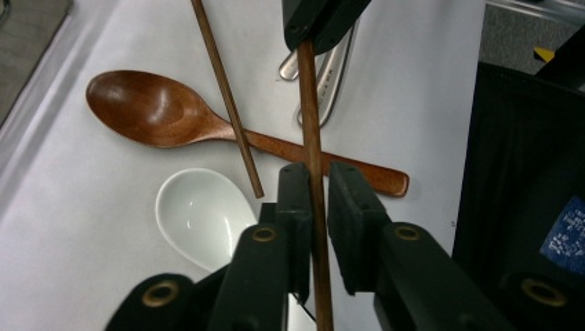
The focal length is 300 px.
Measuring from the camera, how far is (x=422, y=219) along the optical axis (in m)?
0.17

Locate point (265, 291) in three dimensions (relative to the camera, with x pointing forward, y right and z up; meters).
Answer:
(0.053, -0.005, -0.022)

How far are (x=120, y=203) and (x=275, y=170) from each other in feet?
0.28

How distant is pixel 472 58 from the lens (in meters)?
0.20

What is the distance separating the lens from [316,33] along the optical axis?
0.372ft

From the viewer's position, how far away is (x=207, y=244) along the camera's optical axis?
150mm

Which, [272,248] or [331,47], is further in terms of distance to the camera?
[331,47]

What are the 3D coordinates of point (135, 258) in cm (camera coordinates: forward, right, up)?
(15.7, -8.2, -4.9)

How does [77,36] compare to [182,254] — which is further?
[77,36]

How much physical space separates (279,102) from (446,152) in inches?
4.18

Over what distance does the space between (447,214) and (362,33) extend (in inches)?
5.00

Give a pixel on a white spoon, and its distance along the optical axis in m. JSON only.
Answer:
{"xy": [200, 215], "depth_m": 0.151}

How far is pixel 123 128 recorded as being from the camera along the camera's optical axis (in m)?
0.16

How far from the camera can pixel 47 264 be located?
15.3 cm

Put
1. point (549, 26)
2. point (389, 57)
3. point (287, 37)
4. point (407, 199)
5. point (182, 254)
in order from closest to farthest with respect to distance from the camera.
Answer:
point (287, 37), point (182, 254), point (407, 199), point (389, 57), point (549, 26)

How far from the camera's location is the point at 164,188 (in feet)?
0.47

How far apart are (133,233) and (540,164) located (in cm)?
27.5

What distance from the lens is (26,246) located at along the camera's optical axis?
0.507 ft
